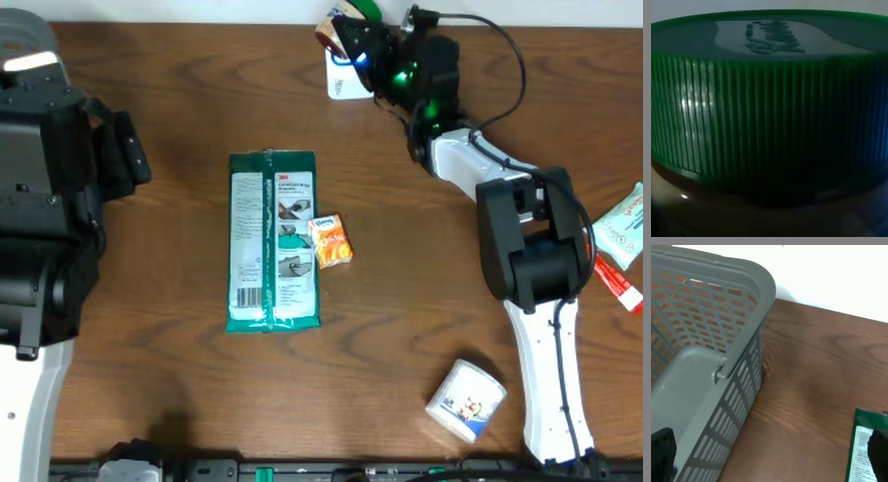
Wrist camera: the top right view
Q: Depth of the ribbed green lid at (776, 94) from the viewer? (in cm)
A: 5.2
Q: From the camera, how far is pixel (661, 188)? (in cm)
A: 6.9
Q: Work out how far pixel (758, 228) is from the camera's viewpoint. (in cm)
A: 6.2
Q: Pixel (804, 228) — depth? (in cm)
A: 6.2
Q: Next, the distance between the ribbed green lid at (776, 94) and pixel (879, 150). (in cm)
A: 2.5
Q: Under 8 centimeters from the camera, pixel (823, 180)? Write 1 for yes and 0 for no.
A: 1
